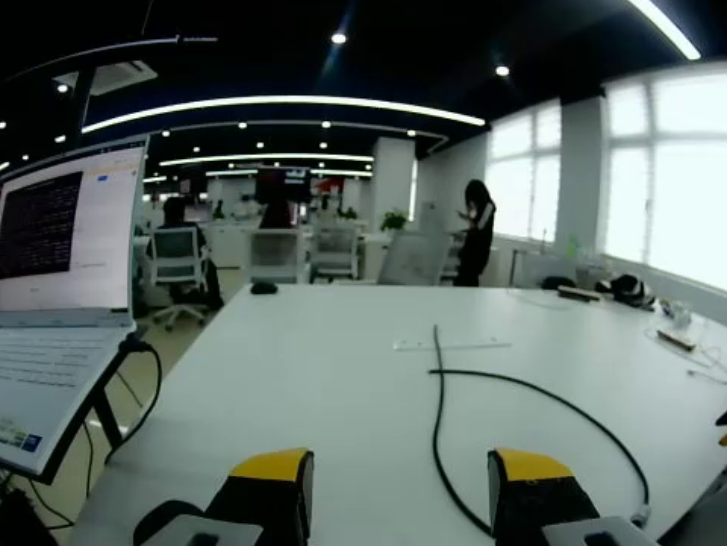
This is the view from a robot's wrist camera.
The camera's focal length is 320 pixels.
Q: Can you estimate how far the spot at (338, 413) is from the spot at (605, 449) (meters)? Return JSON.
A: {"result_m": 0.41}
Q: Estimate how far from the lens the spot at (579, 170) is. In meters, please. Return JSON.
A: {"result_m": 2.68}
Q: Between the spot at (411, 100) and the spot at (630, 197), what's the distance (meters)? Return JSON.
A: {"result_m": 3.20}
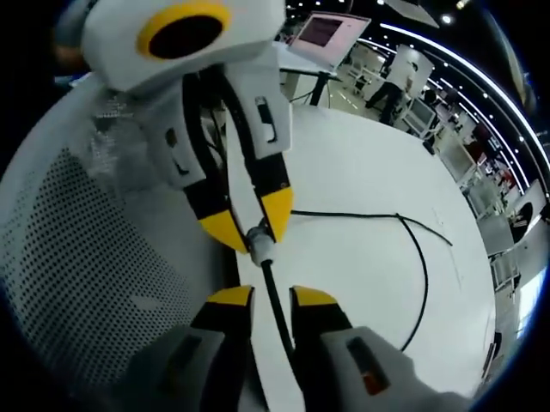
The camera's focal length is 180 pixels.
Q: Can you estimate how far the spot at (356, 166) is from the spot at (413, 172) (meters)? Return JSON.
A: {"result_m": 0.30}
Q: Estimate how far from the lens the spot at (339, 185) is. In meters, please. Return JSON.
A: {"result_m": 0.34}
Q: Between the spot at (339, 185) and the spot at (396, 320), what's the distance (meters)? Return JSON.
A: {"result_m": 0.28}
